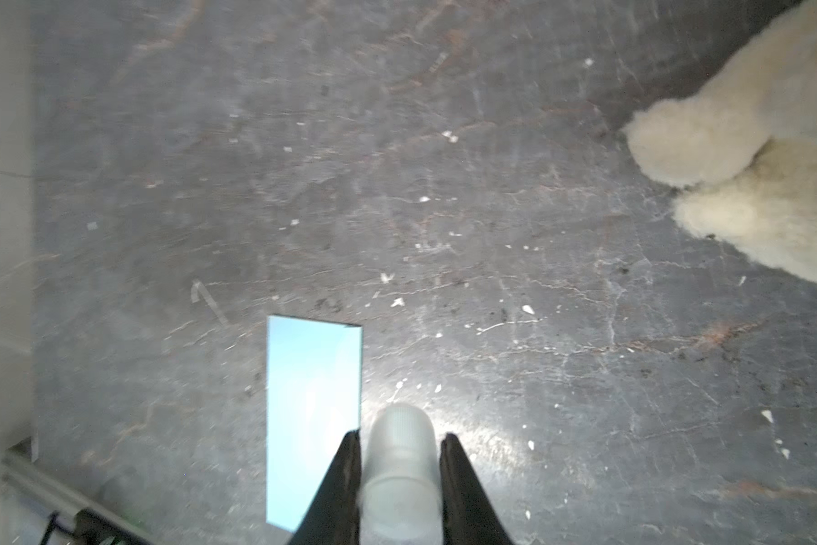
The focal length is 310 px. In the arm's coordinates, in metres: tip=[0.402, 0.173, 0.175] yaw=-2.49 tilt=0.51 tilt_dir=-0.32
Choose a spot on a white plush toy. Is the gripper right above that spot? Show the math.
White plush toy: at (765, 188)
Where the gripper would land: (400, 446)
Error right in the image ≈ 0.165 m
Error up in the image ≈ 0.089 m
Image right, in the arm's axes = (cos(yaw), sin(yaw)) = (cos(-2.49), sin(-2.49)) = (-0.795, -0.606)
Image up, in the arm's axes = (-sin(yaw), cos(yaw)) = (0.606, -0.795)
Move = error right × image right + error up × image up = 0.165 × (-0.795, -0.606) + 0.089 × (0.606, -0.795) = (-0.077, -0.171) m
New position = tip + move = (0.402, 0.173) + (-0.077, -0.171) = (0.325, 0.002) m
Length of the move = √((-0.077)² + (-0.171)²) = 0.188 m
Lined up (within 0.02 m)? 0.188 ≥ 0.02, so no
